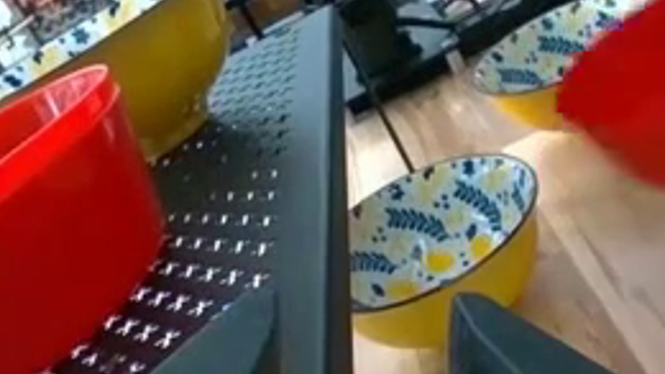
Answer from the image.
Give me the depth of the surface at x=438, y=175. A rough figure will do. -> Approximately 438mm.
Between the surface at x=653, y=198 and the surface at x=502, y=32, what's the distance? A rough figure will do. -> Approximately 347mm.
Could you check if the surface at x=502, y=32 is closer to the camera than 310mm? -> No.
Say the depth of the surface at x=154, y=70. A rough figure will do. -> Approximately 327mm.
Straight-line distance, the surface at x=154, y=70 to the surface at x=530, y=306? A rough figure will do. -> Approximately 192mm.
